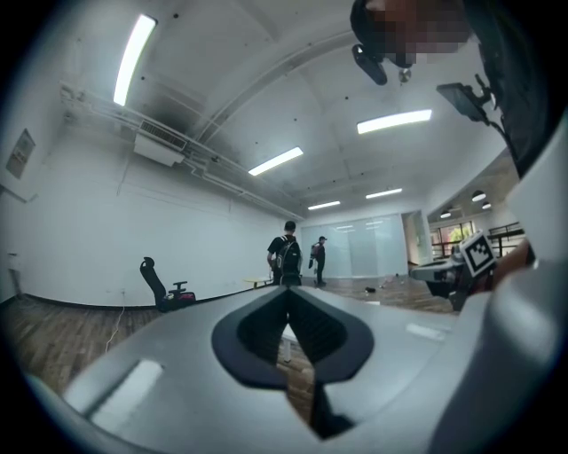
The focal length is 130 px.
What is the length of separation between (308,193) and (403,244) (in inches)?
156.01

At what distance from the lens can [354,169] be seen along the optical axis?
12.522 feet

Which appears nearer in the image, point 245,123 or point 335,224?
point 245,123

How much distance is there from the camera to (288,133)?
248.7 centimetres

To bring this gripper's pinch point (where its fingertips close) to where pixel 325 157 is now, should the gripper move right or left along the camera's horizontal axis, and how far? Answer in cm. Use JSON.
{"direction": "right", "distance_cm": 103.9}

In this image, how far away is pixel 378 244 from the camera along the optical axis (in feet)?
14.058

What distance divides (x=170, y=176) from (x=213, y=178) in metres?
0.904

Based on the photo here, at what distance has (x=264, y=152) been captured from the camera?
9.750ft

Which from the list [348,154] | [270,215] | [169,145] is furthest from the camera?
[270,215]

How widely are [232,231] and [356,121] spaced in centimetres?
378.9

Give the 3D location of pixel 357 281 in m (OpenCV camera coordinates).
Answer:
(2.361, 1.942, 3.943)

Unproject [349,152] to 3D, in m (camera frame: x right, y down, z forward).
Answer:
(1.647, -1.828, 3.080)

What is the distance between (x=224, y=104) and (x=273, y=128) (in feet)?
3.432

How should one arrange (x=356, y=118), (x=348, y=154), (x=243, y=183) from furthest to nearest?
(x=243, y=183), (x=348, y=154), (x=356, y=118)

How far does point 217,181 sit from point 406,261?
242.74 inches

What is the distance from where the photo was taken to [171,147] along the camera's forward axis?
5.459 feet

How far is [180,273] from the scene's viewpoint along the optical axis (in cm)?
211.9

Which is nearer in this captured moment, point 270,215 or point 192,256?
point 192,256

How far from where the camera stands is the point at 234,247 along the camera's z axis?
3318 millimetres

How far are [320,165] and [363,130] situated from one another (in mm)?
2167

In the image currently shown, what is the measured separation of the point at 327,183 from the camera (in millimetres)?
4687

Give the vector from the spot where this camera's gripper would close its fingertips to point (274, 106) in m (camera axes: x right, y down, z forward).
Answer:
(-0.197, -2.028, 1.747)

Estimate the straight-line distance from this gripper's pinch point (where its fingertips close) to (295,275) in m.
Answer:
1.684

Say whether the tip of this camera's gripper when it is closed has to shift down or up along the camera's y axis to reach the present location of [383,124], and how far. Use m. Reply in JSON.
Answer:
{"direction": "up", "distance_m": 1.381}

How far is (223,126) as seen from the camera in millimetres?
1916

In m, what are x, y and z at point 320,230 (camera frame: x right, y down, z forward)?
(1.487, 0.300, 5.594)

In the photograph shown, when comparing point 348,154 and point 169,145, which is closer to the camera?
point 169,145
